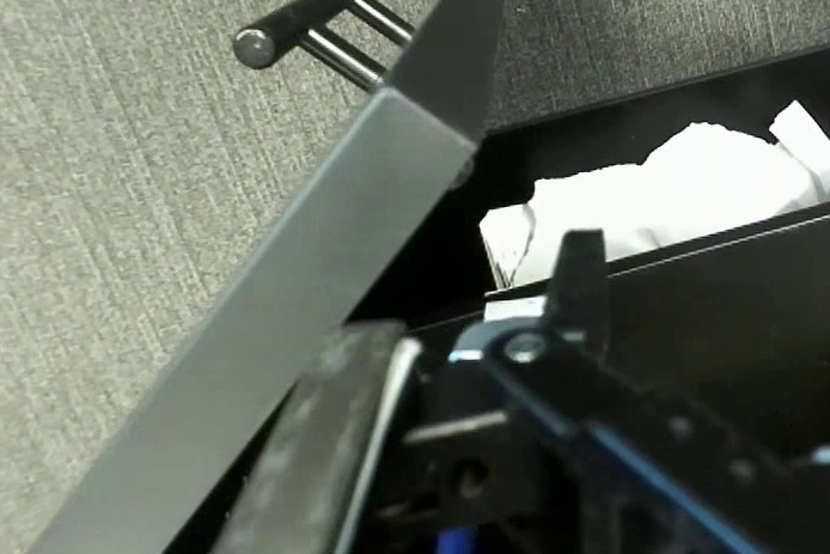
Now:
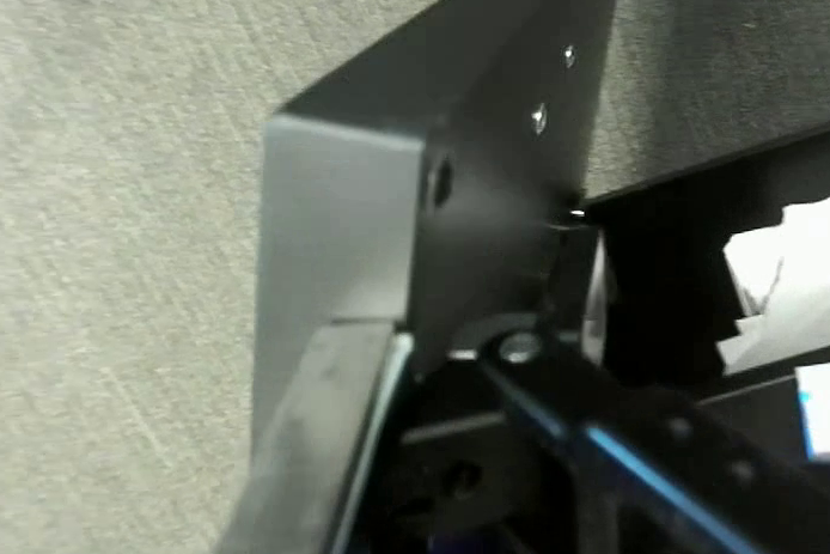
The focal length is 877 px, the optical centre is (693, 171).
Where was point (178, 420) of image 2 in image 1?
out of view
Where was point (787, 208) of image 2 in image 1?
[538, 183]
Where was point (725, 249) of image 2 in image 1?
[481, 224]
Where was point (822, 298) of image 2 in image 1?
hidden
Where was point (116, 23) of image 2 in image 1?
out of view
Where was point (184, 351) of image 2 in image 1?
out of view
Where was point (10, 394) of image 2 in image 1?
out of view
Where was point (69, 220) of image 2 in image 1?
out of view
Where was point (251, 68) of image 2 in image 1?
out of view
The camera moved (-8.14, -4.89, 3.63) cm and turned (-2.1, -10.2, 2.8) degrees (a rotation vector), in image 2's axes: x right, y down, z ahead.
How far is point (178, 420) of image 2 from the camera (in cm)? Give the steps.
Same point in image 1: out of view, so can't triangulate
Estimated depth ≈ 111.9 cm
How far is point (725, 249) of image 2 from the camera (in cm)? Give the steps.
Same point in image 1: (481, 224)
Lens distortion: small
Without the rotation = (481, 224) rotated by (2.1, 10.2, -2.8) degrees = (643, 197)
Shift in x = 643 - 725 = -82 px
Pixels from centre = 643 - 693 = -50 px
Depth = (focal length · move right - pixels from centre · move ahead) / shift = (877 · (-8.14) - (-50) · 3.63) / (-82) = (-7138.78 - (-181.5)) / (-82) = -6957.28 / (-82) = 84.8 cm
